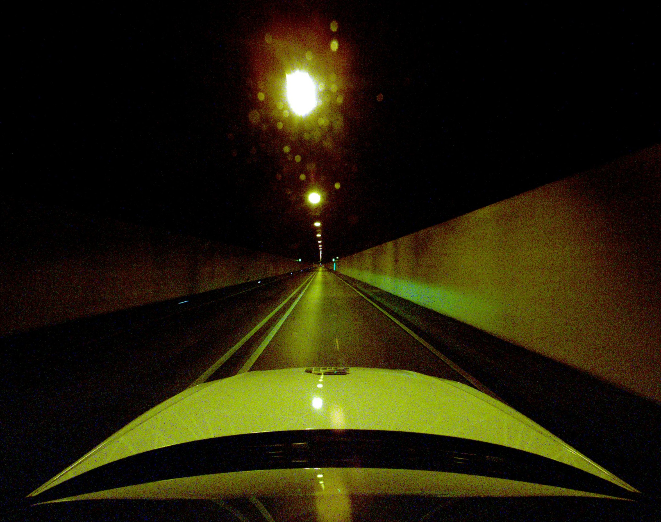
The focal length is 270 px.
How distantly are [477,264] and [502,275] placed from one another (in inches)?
34.3

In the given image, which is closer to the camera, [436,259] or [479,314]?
[479,314]

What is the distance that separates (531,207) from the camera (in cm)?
458

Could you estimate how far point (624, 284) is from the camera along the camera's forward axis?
10.3 ft

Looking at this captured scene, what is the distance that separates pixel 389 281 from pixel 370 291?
109 centimetres

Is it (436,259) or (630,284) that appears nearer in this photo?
(630,284)

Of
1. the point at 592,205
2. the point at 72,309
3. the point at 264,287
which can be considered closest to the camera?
the point at 592,205

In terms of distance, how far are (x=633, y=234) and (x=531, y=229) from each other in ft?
4.89

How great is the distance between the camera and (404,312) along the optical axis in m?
7.97

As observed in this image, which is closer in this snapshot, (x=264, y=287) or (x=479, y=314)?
(x=479, y=314)

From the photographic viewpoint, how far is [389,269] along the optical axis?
1409 cm

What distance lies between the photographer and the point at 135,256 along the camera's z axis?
8735 mm

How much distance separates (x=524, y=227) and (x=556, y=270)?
3.22 ft

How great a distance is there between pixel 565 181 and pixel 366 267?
17.8 metres

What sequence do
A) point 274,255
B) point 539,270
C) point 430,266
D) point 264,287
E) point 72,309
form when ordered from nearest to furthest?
1. point 539,270
2. point 72,309
3. point 430,266
4. point 264,287
5. point 274,255

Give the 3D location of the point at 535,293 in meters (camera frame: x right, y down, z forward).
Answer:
(3.26, 0.52, 4.43)

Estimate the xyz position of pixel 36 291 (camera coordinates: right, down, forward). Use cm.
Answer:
(-629, 64, 566)

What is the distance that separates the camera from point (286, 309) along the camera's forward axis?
31.1 ft

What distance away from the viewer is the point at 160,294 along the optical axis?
32.9 feet

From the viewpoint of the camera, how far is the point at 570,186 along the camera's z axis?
3.87 meters

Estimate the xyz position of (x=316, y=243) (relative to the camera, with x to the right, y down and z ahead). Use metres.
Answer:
(-2.21, -2.73, 42.63)

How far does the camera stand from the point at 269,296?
13.5 meters

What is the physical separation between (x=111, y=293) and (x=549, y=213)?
34.1 ft
